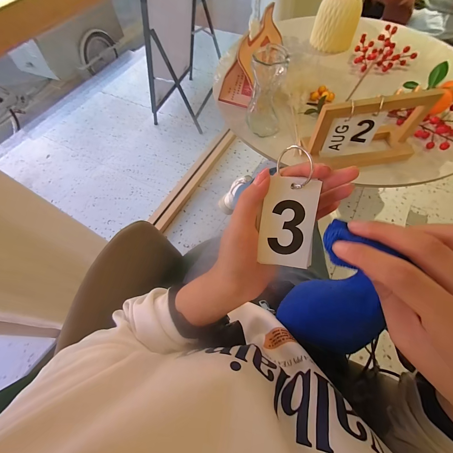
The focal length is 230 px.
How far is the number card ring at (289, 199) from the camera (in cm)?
19.4
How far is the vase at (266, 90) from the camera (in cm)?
46.8
